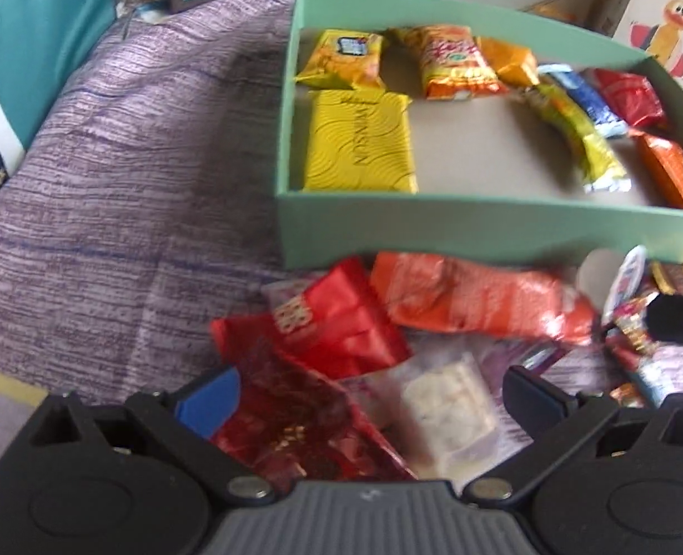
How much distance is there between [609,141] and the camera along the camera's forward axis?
11.26 inches

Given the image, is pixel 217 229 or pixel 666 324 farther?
pixel 217 229

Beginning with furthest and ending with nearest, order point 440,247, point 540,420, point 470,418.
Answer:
point 440,247 → point 470,418 → point 540,420

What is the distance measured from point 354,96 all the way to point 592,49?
27.8 cm

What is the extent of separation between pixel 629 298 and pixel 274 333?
0.654 feet

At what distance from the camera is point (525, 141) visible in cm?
27.1

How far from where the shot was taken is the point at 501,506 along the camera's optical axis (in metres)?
0.06

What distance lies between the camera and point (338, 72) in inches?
10.50

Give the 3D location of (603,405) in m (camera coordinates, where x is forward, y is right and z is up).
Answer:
(0.082, 0.063, -0.032)

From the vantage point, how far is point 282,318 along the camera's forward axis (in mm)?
163

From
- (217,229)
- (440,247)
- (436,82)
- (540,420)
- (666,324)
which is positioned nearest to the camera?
(540,420)

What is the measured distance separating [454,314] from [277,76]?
0.23 meters

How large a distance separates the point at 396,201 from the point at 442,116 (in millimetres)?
148

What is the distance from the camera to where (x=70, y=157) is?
233mm

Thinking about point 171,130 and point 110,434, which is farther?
point 171,130

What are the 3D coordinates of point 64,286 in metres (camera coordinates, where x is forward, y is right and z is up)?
(0.194, -0.157, -0.006)

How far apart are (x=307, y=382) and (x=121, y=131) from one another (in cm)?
22.1

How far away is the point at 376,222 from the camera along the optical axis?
0.577ft

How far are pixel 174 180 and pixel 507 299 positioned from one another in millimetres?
201

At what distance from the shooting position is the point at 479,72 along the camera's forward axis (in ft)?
0.85

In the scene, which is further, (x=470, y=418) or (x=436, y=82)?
(x=436, y=82)

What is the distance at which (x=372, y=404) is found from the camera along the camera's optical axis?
15.7 centimetres

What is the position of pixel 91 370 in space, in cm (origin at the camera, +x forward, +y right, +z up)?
(17.3, -12.3, -4.6)
